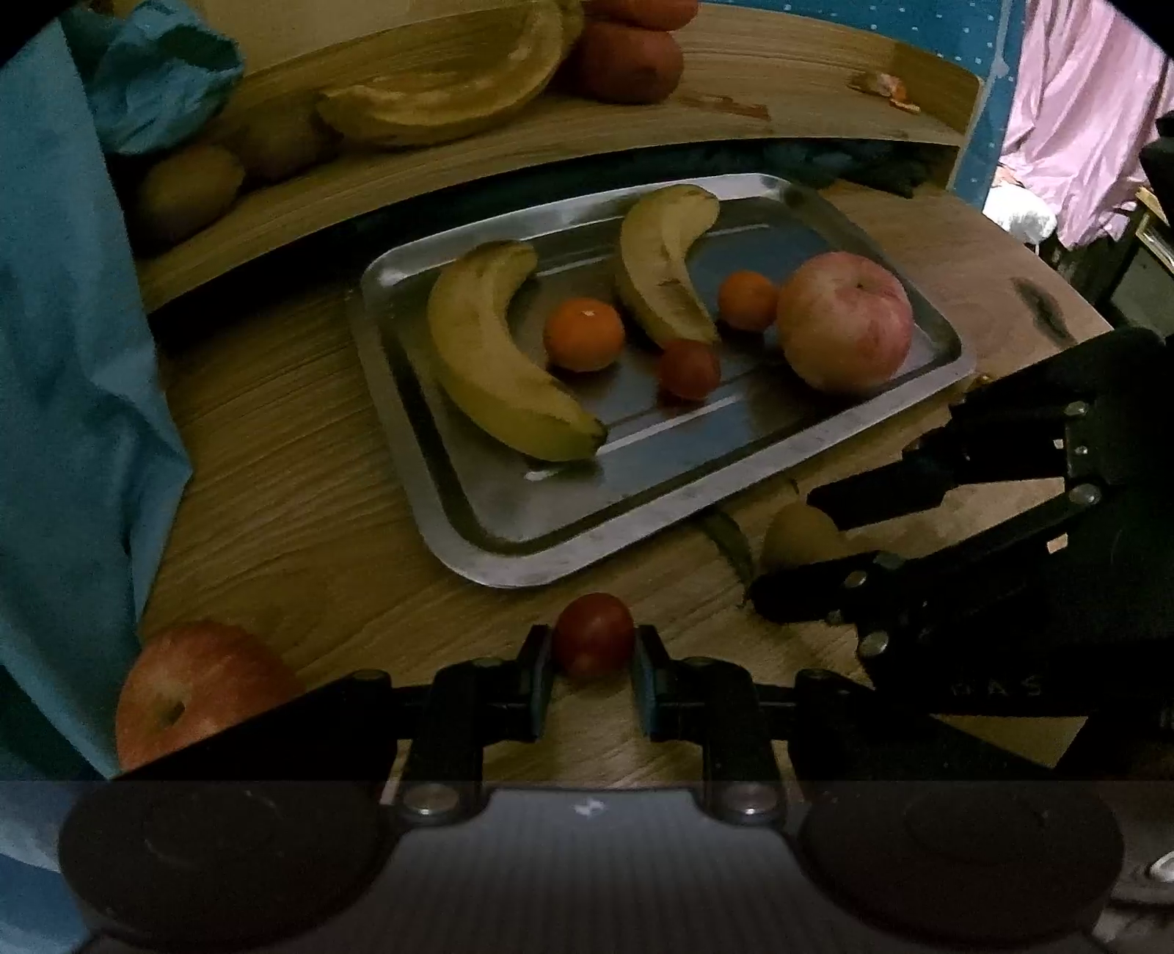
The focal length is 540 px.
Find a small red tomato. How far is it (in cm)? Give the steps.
Location: (593, 635)
Endpoints: (593, 593), (593, 683)
Span in the image = 683 − 593 = 90 px
Physical span ≈ 2.7 cm
Depth = focal length × physical span ÷ span in the image = 540 × 2.7 ÷ 90 = 16.2 cm
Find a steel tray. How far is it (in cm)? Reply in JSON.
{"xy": [469, 505], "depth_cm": 19.4}
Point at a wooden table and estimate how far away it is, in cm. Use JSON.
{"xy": [293, 470], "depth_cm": 20.3}
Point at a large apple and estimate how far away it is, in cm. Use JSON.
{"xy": [843, 318], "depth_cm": 18.7}
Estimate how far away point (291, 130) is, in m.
0.198
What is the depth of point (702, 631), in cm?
17.3
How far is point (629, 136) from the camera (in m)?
0.249
